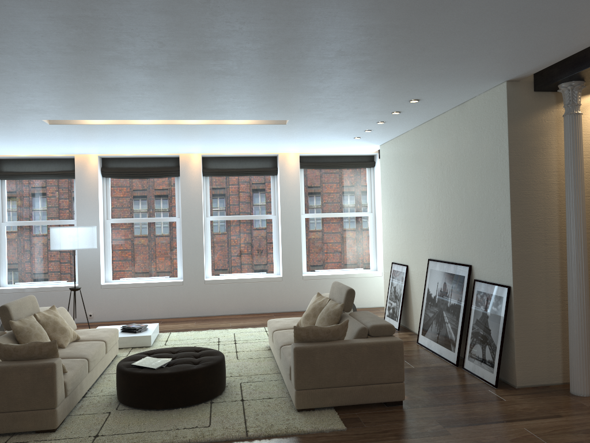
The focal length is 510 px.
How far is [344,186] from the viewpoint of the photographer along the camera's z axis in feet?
33.6

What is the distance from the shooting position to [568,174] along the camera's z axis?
4.76m

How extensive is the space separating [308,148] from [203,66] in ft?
16.1

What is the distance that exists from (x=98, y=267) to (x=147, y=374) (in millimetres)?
5142

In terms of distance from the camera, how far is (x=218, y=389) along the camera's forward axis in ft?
16.1

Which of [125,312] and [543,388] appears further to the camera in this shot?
[125,312]

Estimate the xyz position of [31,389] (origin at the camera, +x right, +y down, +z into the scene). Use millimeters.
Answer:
(-2121, 1354, 4120)

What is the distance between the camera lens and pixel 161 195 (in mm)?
9739

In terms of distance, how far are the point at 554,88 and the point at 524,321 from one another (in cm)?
228

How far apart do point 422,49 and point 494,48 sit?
0.57m

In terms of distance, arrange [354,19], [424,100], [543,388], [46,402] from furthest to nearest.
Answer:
[424,100], [543,388], [46,402], [354,19]

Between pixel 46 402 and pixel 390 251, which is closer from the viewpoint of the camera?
pixel 46 402

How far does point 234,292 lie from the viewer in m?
9.55

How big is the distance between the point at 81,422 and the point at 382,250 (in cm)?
674

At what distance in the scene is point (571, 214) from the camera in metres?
4.75

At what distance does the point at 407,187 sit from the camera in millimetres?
7701

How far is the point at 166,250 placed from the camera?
9.70 metres

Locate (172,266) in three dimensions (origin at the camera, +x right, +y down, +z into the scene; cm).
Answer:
(-233, 85, 972)

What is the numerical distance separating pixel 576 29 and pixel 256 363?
4610mm

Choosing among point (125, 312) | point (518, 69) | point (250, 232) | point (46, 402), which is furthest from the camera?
point (250, 232)

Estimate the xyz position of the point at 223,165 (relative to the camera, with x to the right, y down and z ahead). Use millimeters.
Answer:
(-1380, -1070, 9830)

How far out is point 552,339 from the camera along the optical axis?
5035 millimetres

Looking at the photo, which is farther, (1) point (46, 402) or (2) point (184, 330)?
(2) point (184, 330)
